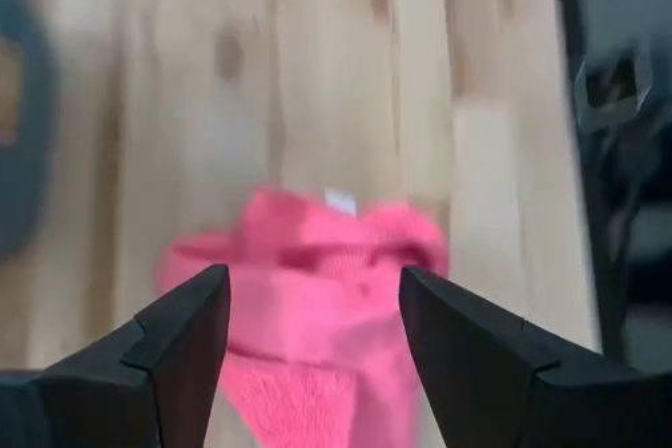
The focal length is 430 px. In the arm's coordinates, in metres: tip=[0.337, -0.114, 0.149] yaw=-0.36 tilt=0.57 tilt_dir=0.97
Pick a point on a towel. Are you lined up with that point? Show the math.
Towel: at (298, 334)
Where the gripper would land: (269, 294)
Error right in the picture ~ 0.016 m
Error up in the picture ~ -0.020 m
Picture right, in the arm's axes = (cos(yaw), sin(yaw)) = (cos(-0.36), sin(-0.36)) = (0.936, -0.352)
Picture up, in the arm's axes = (-sin(yaw), cos(yaw)) = (0.352, 0.936)
Move = error right * picture right + error up * picture up = 0.016 * (0.936, -0.352) + (-0.020) * (0.352, 0.936) = (0.008, -0.024) m
Goal = tip + move = (0.337, -0.114) + (0.008, -0.024) = (0.345, -0.138) m
Distance to move = sqrt(0.008**2 + (-0.024)**2) = 0.025 m
Lined up (within 0.02 m)? 0.025 >= 0.02, so no
